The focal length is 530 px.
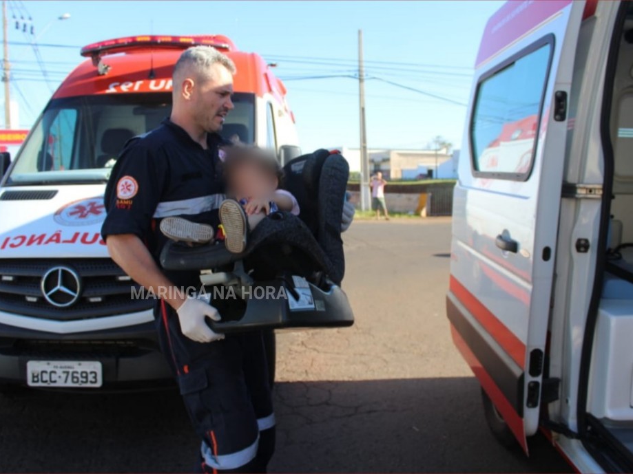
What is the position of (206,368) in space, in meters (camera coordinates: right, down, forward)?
(-0.42, 0.50, 2.01)

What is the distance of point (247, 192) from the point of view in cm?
201

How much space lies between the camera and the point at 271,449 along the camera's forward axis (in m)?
2.45

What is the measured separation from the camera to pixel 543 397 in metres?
2.41

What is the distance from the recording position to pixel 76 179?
12.6 feet

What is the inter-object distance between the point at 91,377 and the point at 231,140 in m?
1.62

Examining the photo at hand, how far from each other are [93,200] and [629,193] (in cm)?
359

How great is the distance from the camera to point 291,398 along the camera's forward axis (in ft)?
13.1

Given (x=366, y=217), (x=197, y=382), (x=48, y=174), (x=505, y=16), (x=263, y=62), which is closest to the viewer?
(x=197, y=382)

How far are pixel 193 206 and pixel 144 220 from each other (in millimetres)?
204

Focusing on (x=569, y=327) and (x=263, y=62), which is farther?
(x=263, y=62)

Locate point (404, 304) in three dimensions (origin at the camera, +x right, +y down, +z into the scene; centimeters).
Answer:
(111, 85, 666)

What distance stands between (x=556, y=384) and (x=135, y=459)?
238cm

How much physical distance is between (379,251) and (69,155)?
7.72m

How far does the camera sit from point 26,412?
377cm

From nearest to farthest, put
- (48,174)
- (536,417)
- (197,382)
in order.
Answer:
(197,382) → (536,417) → (48,174)

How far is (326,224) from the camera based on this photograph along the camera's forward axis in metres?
2.07

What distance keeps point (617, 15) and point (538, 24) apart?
0.56 m

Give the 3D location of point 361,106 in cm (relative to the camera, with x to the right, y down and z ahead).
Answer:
(193, -556, 2253)

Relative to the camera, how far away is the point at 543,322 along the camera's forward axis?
2.36m

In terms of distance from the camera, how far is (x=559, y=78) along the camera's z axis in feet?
7.43

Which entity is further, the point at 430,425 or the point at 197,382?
the point at 430,425

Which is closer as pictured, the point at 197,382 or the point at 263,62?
the point at 197,382
